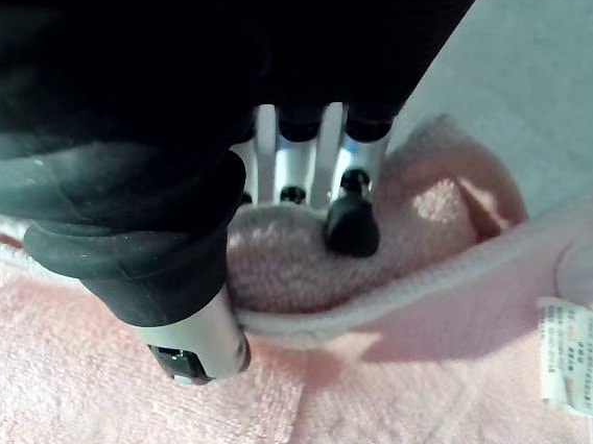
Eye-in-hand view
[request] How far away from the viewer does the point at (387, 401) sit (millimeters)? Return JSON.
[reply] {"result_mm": 167}
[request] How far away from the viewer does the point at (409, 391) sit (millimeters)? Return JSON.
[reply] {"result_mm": 172}
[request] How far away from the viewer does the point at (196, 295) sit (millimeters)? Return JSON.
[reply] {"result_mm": 74}
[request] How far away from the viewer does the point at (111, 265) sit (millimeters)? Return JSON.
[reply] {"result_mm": 65}
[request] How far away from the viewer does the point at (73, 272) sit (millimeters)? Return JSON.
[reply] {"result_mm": 66}
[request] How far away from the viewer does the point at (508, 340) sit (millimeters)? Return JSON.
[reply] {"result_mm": 186}
